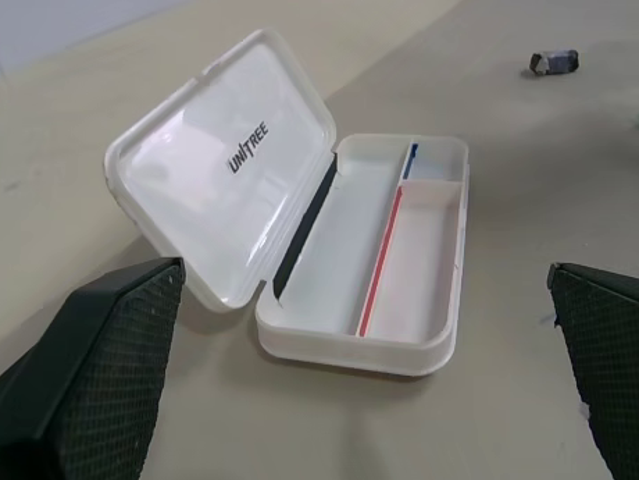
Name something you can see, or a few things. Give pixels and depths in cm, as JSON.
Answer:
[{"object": "case", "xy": [360, 251], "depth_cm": 26.8}]

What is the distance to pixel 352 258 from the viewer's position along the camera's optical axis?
0.869ft

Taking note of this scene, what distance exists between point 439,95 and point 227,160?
0.251m

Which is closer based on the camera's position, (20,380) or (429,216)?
(20,380)

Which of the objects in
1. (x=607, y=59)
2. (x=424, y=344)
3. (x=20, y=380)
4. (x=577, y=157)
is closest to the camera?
(x=20, y=380)

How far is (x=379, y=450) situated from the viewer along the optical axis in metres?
0.191

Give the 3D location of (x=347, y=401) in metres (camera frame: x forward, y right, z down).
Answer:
(0.209, 0.011, 0.062)

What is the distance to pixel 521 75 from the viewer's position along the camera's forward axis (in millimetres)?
460

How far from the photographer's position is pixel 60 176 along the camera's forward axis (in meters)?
0.390

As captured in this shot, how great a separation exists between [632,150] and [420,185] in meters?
0.156

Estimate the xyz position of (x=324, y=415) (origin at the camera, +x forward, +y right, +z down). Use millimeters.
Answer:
(205, 2, 66)

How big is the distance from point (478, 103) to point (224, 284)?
27.7 centimetres

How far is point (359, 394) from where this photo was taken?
0.211 metres

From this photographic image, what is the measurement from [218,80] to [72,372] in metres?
0.210

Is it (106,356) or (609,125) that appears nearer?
(106,356)

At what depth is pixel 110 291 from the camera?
0.076 m

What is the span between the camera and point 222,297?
0.743 feet

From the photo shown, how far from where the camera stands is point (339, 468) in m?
0.187
